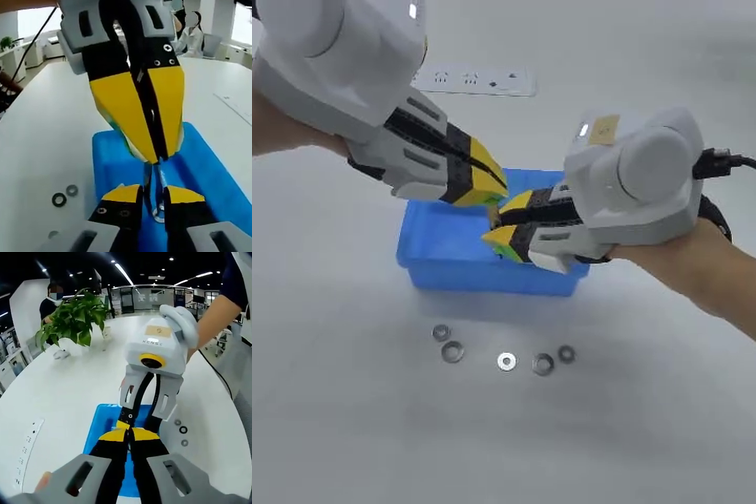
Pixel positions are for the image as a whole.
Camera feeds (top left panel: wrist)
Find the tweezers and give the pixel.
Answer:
(153, 190)

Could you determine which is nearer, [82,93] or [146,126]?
[146,126]

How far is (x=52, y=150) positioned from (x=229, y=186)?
237mm

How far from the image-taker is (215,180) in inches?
5.18

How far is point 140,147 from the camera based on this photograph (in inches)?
2.85

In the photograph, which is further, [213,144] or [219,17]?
[219,17]

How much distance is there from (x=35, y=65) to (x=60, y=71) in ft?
12.767

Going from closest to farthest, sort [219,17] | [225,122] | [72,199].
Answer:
1. [72,199]
2. [225,122]
3. [219,17]

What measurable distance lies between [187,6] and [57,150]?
4.947 meters

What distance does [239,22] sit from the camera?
9.931ft

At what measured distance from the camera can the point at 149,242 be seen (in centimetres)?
11.7

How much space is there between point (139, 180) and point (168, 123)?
12.3 cm

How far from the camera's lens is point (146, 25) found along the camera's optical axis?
3.20 inches

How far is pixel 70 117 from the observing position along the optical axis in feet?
0.959

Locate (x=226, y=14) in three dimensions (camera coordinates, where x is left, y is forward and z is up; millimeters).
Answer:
(-2509, 2616, 2977)

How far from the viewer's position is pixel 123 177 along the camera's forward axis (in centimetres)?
18.3

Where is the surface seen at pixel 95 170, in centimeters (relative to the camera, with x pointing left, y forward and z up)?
(2.9, 13.8, -4.1)

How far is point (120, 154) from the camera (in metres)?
0.189
